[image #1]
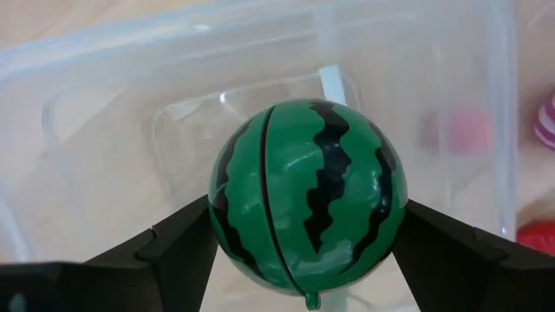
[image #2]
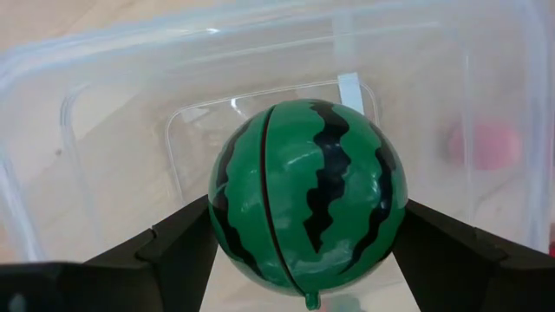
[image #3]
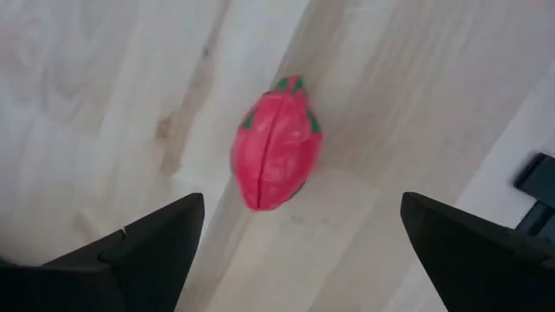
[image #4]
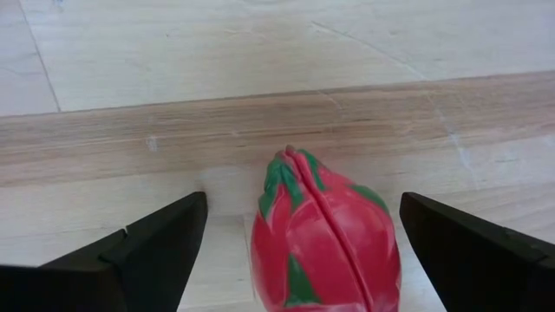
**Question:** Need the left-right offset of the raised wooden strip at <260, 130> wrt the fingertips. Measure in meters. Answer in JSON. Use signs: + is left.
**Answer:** {"left_m": 0.017}

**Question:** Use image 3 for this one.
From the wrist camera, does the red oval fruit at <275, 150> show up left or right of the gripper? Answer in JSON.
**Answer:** {"answer": "left"}

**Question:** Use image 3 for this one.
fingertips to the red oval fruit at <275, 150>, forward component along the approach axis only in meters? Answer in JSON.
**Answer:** {"answer_m": 0.032}

